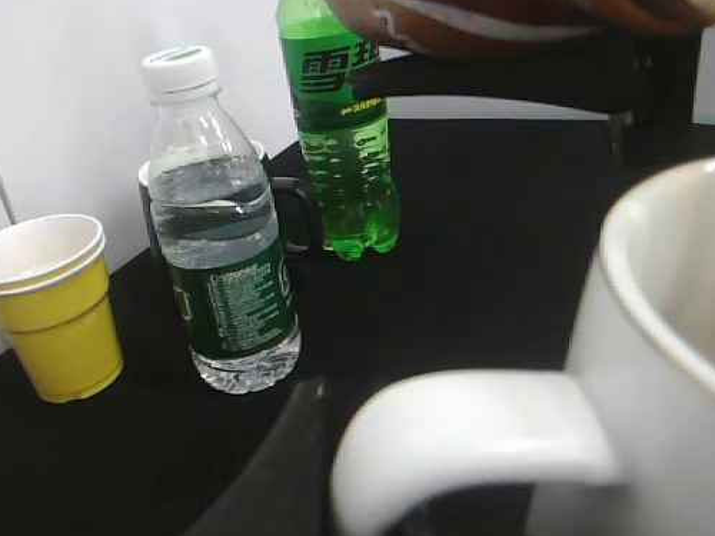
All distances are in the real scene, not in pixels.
[request] The spot at pixel (555, 358) to the spot at pixel (57, 429), how far? A rough figure will do. Tell me briefly.
[reply] Around 26 cm, point to point.
[request] Please determine how far apart the spot at pixel (292, 353) and the spot at pixel (361, 378) are. A rough figure will do. Answer in a sentence.
[reply] That's roughly 4 cm.
[request] What depth would a depth sensor at the camera report for the spot at pixel (292, 353)? A rough figure will do. Tell me briefly.
[reply] Somewhere near 38 cm.
[request] Distance of the spot at pixel (57, 429) from camera < 30 cm? Return a boolean.
[reply] False
